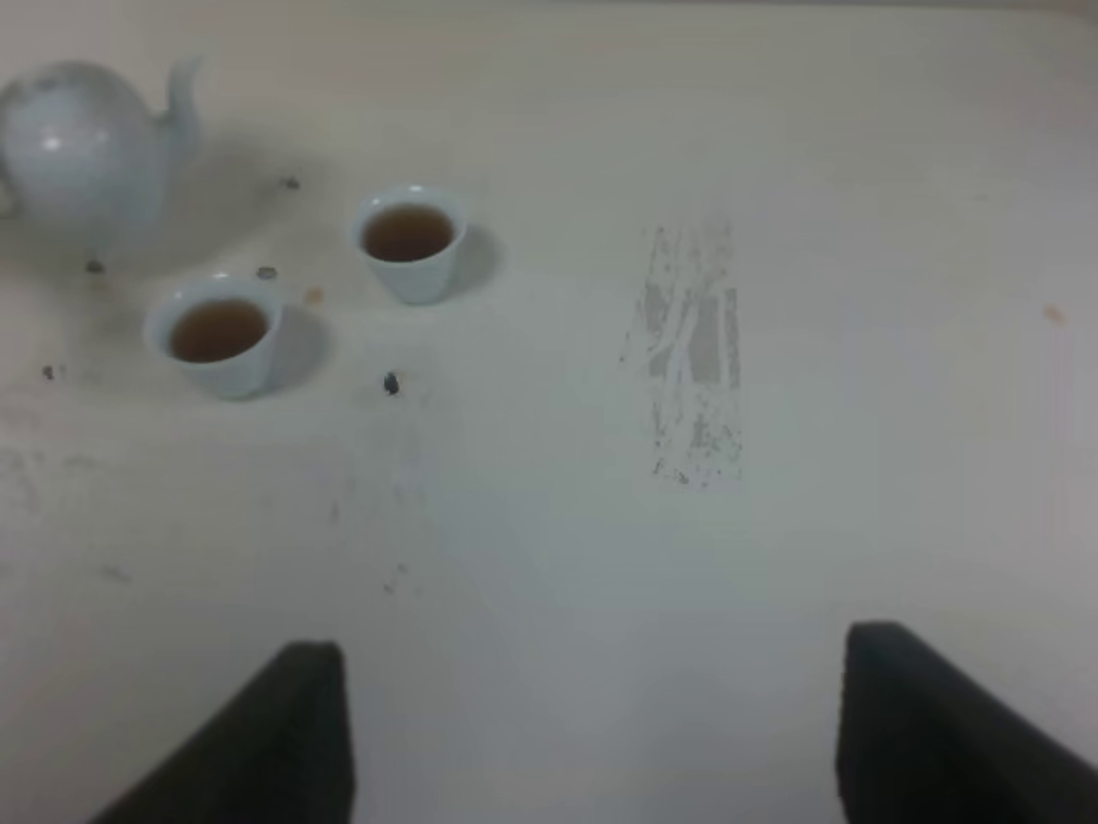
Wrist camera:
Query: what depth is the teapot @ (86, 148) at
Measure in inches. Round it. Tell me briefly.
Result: From the lens, the teapot @ (86, 148) is about 17in away.
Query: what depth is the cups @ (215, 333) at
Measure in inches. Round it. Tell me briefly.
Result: From the lens, the cups @ (215, 333) is about 19in away.
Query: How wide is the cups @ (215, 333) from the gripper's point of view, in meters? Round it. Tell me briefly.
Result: Width-wise, the cups @ (215, 333) comes in at 0.05m.
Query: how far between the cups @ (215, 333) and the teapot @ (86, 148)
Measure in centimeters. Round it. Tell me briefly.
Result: A string stretched from the cups @ (215, 333) to the teapot @ (86, 148) would measure 9cm.
